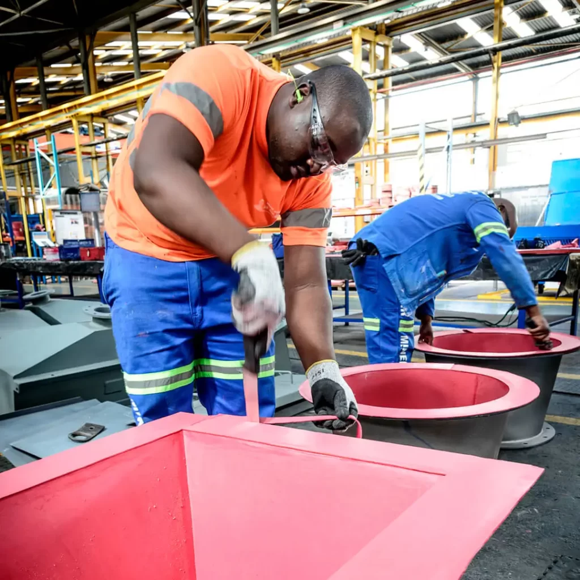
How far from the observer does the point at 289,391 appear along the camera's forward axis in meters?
2.96

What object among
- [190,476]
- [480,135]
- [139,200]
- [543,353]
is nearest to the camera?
[190,476]

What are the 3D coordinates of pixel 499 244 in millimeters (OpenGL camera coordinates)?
(960, 209, -2170)

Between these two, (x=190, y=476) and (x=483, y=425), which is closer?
(x=190, y=476)

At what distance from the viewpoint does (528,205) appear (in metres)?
11.1

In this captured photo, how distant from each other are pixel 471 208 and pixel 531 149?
36.0ft

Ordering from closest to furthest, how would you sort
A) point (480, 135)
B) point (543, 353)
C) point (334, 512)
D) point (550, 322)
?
point (334, 512) < point (543, 353) < point (550, 322) < point (480, 135)

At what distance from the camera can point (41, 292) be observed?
409 centimetres

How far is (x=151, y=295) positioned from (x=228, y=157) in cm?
40

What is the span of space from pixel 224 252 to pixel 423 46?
35.5 ft

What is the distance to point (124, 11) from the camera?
7.52m

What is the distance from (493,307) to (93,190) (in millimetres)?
5905

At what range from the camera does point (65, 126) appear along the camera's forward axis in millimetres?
10719

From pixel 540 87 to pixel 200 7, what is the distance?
8.74 metres

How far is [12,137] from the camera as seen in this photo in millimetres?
10734

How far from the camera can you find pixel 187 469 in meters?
0.88

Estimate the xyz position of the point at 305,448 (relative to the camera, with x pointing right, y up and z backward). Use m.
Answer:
(0.02, -0.25, -0.74)

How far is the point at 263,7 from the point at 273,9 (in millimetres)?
2625

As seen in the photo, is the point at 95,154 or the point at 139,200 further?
the point at 95,154

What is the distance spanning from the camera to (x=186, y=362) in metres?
1.26

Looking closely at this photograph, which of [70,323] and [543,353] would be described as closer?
[543,353]

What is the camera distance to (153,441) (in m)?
0.83

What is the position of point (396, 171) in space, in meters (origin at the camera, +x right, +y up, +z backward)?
(3.10, 3.44, -13.83)
